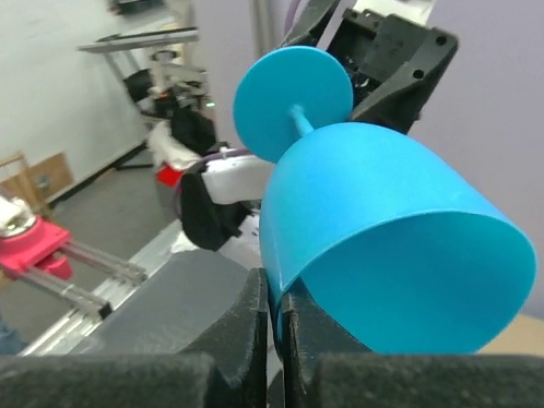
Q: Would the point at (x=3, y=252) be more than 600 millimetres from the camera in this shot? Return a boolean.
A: True
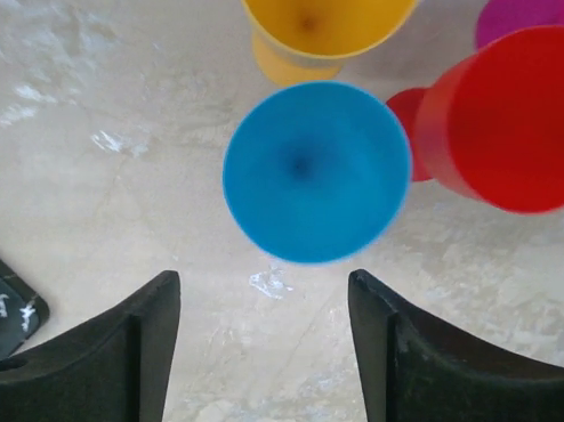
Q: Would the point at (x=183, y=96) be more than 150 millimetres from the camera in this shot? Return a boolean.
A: True
